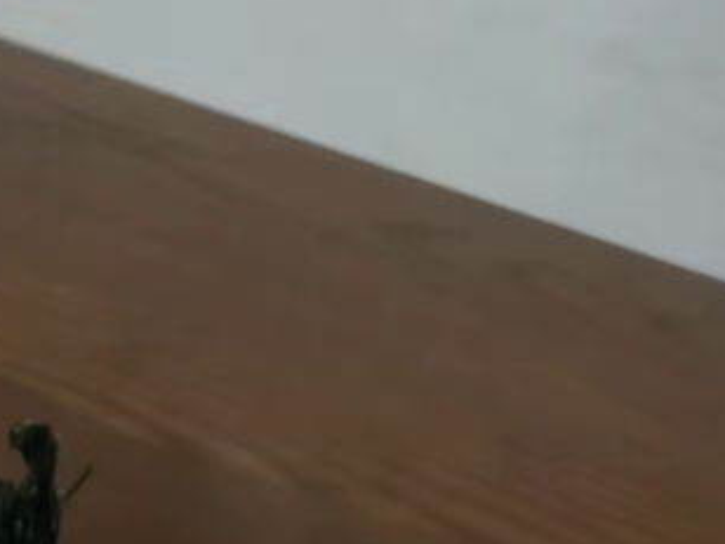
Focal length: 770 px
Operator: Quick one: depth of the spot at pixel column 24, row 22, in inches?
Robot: 24.9 inches
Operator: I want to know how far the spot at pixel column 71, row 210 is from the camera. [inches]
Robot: 18.2 inches
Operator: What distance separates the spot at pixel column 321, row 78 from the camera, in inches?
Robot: 23.9 inches
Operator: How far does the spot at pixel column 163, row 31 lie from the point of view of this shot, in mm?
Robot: 614 millimetres
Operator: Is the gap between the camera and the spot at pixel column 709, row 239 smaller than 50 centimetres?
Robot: Nope
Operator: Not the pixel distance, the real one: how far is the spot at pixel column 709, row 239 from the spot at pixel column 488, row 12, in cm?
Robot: 25.6 centimetres
